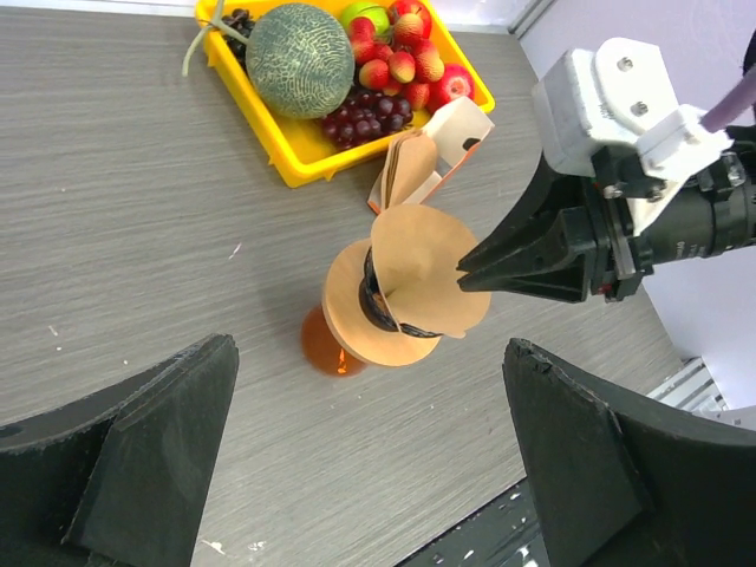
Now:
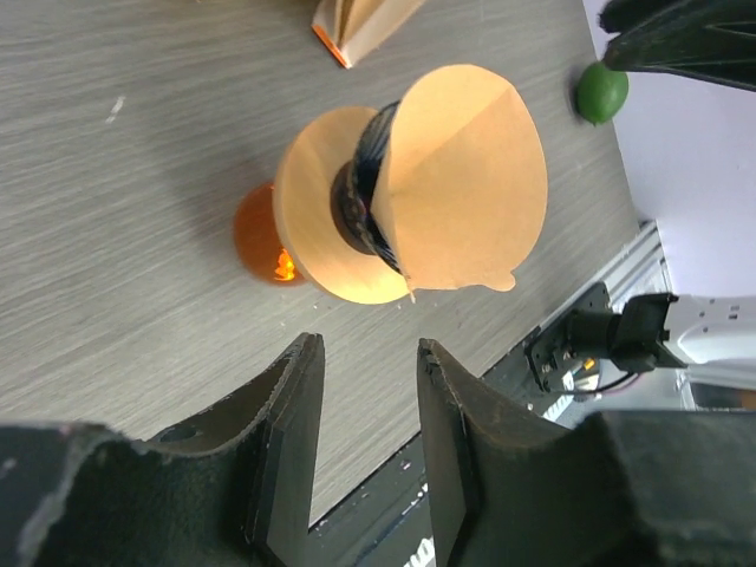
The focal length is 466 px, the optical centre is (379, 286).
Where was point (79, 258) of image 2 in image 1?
[198, 341]
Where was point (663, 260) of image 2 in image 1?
[718, 396]
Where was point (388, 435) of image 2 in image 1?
[420, 524]
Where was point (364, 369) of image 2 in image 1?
[399, 456]
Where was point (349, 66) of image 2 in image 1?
hidden
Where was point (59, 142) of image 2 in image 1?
[199, 269]
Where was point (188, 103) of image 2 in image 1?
[280, 248]
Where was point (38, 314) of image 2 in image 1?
hidden
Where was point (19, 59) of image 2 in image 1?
[188, 223]
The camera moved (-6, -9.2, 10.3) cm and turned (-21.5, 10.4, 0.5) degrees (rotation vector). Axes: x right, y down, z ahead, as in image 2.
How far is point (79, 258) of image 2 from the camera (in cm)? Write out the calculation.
In image 1: (198, 341)
Lens distortion: small
Without the rotation = (198, 341) rotated by (21.5, -10.4, -0.5) degrees = (84, 162)
Shift in y = 162 − 258 = -96 px
Pixels from centre = 162 − 286 = -124 px
Depth = (focal length × move down − pixels from centre × move ahead) / shift = (466 × (-9.2) − (-124) × 10.3) / (-96) = (-4287.2 − (-1277.2)) / (-96) = -3010 / (-96) = 31.4 cm
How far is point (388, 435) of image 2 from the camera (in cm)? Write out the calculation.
In image 1: (420, 524)
Lens distortion: small
Without the rotation = (420, 524) rotated by (21.5, -10.4, -0.5) degrees = (336, 331)
Shift in y = 331 − 435 = -104 px
Pixels from centre = 331 − 286 = 45 px
Depth = (focal length × move down − pixels from centre × move ahead) / shift = (466 × (-9.2) − 45 × 10.3) / (-104) = (-4287.2 − 463.5) / (-104) = -4750.7 / (-104) = 45.7 cm
